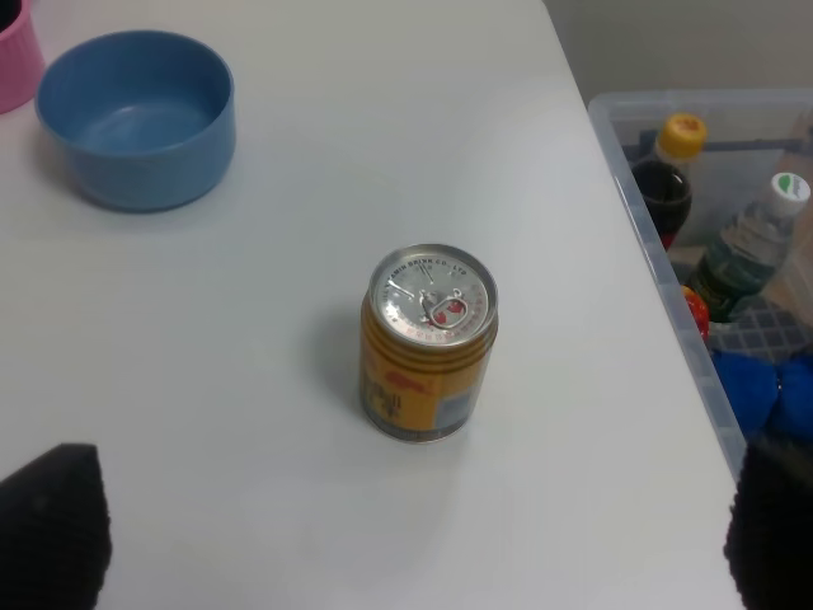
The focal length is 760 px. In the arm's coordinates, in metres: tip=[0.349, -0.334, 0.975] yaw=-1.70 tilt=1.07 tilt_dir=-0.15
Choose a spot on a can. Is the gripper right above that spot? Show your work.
Can: at (430, 299)
Going straight down, the gripper lands: below the image
Error right in the image ≈ 0.014 m
Error up in the image ≈ 0.170 m
Image right, in the arm's axes = (cos(yaw), sin(yaw)) = (cos(-1.70), sin(-1.70)) = (-0.129, -0.992)
Image up, in the arm's axes = (-sin(yaw), cos(yaw)) = (0.992, -0.129)
Move = error right · image right + error up · image up = 0.014 · (-0.129, -0.992) + 0.170 · (0.992, -0.129) = (0.167, -0.036) m
Goal = tip + move = (0.349, -0.334) + (0.167, -0.036) = (0.516, -0.370) m
Distance to move = √(0.167² + (-0.036)²) = 0.171 m
Lined up (within 0.02 m)? 0.171 ≥ 0.02, so no
